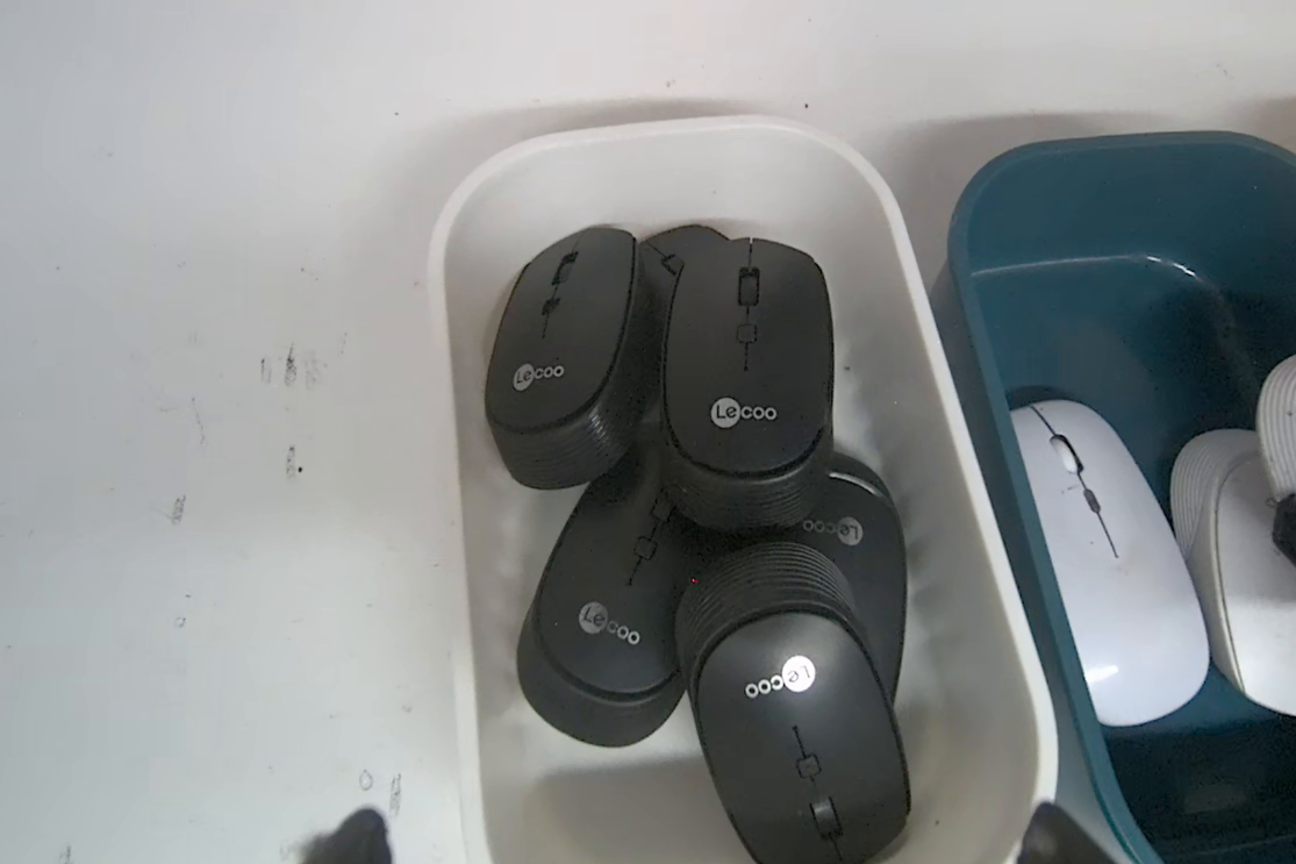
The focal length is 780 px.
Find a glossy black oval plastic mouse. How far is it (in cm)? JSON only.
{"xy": [579, 328], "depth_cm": 27.6}
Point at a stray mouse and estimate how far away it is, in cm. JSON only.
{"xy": [1114, 550], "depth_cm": 27.8}
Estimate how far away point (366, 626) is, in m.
0.276
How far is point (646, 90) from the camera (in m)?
0.372
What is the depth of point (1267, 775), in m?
0.278
